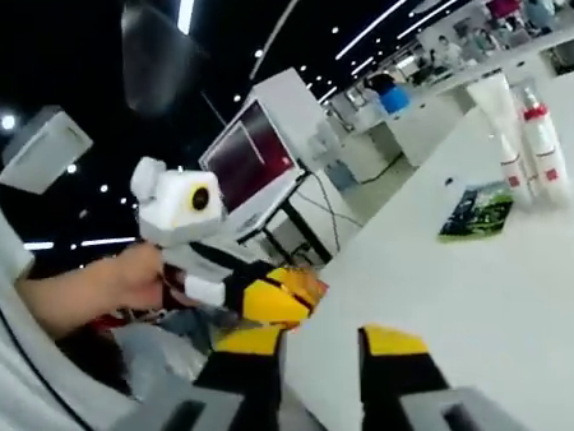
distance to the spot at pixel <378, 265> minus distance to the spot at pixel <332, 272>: -97 millimetres
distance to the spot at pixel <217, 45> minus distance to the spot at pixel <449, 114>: 669 millimetres
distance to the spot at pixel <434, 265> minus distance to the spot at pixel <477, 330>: 135 millimetres
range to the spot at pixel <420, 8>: 3790 millimetres
